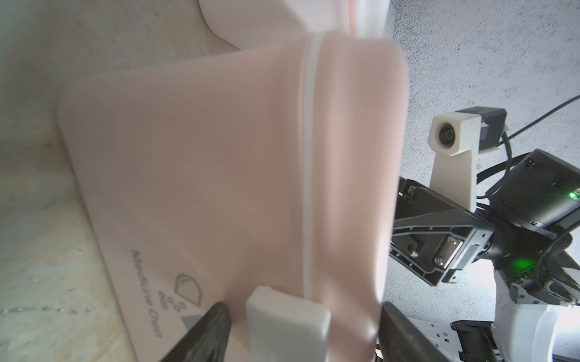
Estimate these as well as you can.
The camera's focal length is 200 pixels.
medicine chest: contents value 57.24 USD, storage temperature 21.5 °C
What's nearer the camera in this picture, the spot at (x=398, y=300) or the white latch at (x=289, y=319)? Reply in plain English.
I'd say the white latch at (x=289, y=319).
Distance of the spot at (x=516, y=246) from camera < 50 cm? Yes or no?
yes
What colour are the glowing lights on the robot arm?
The lights are green.
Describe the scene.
A pale pink plastic box printed with "Medicine Chest" sits on a marbled surface, with the dark tips of a gripper at the bottom edge near its white latch. Another pale pink and white item is partly visible at the top. On the right, a black robot arm with a small camera and green lights stands over a speckled grey background.
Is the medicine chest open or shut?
The medicine chest is shut.
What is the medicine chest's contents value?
57.24 USD
